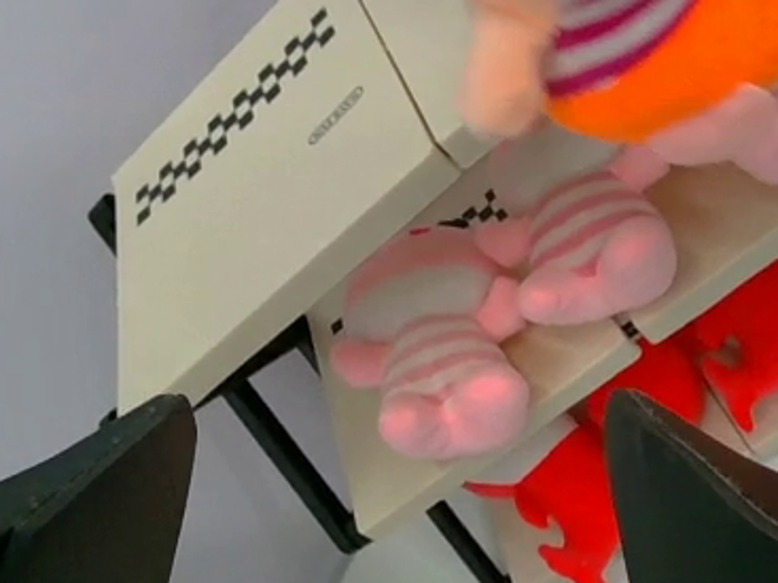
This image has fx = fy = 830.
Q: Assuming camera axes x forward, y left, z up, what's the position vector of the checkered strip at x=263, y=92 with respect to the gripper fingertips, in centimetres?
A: (36.7, 8.0, 15.3)
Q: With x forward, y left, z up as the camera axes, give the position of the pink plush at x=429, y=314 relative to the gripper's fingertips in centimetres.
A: (39.0, -2.4, 1.4)
